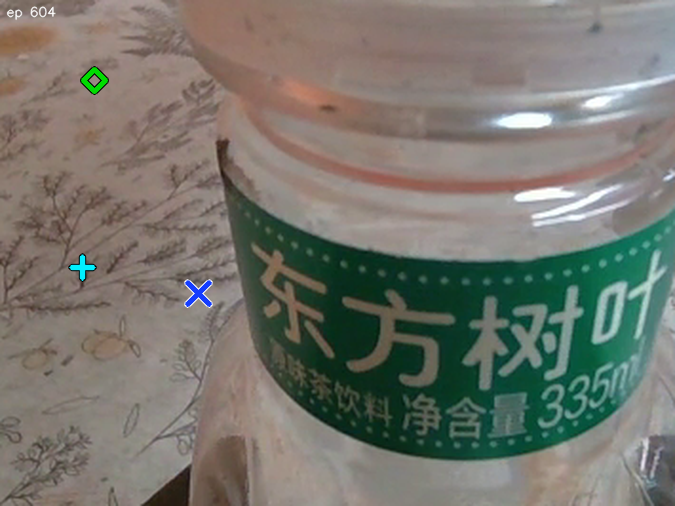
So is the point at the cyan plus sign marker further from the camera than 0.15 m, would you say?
Yes
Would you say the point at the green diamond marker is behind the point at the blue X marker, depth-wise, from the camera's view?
Yes
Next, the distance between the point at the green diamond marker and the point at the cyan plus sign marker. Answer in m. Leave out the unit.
0.15
